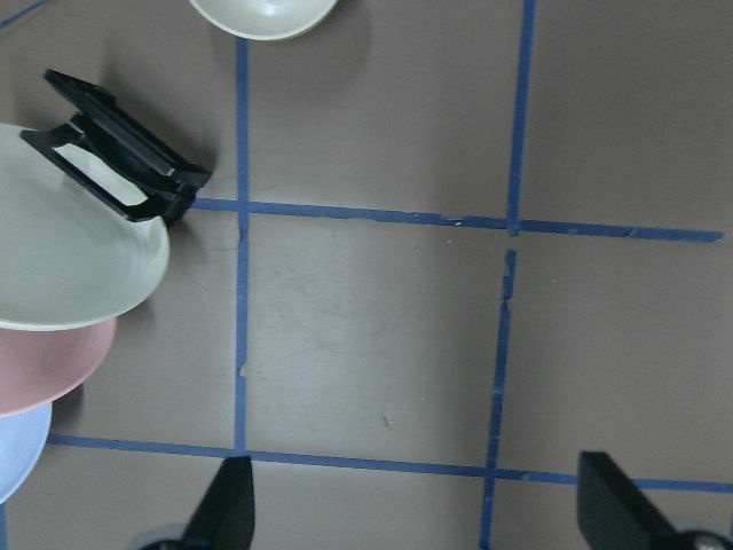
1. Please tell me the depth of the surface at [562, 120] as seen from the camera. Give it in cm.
46.0 cm
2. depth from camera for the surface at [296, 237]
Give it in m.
0.483 m
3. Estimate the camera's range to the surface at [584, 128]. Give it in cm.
46.0 cm
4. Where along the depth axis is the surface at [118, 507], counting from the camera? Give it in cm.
53.1 cm
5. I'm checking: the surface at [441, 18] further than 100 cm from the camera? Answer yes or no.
No
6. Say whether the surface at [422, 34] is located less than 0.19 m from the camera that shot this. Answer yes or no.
No
